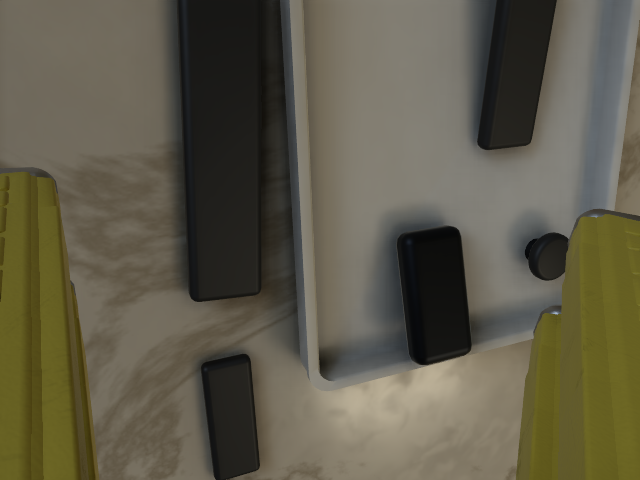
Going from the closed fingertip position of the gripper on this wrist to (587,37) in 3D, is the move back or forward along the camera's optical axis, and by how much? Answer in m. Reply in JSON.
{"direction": "forward", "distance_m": 0.243}

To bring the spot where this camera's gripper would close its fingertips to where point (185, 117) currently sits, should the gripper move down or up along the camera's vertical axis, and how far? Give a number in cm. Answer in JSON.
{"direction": "up", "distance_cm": 7.1}

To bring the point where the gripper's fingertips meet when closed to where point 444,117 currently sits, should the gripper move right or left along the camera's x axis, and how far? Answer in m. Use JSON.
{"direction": "right", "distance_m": 0.081}

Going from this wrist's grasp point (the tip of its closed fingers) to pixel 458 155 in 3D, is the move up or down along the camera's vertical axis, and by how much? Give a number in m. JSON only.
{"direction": "up", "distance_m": 0.062}

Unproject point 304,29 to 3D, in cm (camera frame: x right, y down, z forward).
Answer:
(-0.9, -11.8, 31.8)

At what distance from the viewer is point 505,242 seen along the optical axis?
41.5cm

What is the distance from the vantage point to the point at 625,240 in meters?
0.124

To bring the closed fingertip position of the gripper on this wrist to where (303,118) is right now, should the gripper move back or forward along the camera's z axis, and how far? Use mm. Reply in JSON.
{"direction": "forward", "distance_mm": 163}

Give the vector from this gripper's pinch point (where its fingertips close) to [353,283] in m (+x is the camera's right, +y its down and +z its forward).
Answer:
(0.023, 0.024, 0.231)

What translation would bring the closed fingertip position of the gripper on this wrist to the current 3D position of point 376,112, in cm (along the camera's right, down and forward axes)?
(3.6, -8.4, 20.1)

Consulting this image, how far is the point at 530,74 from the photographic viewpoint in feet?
1.174

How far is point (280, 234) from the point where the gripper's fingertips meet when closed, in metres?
0.210

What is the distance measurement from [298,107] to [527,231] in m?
0.211

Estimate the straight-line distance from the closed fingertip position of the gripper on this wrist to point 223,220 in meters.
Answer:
0.187

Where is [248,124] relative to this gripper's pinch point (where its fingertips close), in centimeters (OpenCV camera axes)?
(-3.9, -7.0, 16.7)

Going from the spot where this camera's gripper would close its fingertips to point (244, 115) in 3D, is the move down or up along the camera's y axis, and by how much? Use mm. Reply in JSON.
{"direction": "up", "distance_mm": 74}

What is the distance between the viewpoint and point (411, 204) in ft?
1.234

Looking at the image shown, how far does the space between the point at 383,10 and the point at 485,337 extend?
237mm

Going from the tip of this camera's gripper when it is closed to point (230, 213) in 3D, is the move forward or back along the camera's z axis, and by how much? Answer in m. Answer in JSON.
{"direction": "forward", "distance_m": 0.178}

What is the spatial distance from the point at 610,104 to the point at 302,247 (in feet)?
0.803
